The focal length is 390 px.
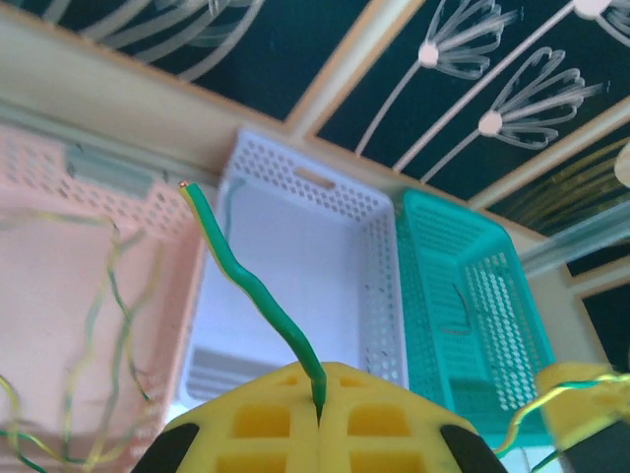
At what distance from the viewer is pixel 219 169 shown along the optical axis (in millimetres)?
557

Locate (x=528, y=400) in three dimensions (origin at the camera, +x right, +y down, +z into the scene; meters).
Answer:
(0.327, 0.246, 0.587)

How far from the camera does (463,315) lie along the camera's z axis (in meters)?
0.686

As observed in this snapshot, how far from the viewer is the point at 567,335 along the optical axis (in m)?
0.739

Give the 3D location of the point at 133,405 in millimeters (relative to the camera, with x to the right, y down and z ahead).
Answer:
(-167, 155, 359)

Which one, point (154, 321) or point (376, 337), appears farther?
point (376, 337)

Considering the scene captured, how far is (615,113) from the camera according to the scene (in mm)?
503

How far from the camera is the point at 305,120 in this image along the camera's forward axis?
493mm

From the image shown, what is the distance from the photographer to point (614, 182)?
62.9 cm

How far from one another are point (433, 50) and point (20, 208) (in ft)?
1.501

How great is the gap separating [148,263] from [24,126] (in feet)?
0.704

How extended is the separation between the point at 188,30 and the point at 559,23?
1.240ft

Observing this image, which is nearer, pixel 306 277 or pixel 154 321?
pixel 154 321

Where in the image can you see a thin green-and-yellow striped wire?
(258,296)

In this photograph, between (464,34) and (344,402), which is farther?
(464,34)

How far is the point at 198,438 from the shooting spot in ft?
0.199

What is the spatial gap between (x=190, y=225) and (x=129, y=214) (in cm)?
6.6

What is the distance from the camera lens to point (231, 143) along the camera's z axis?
519 millimetres
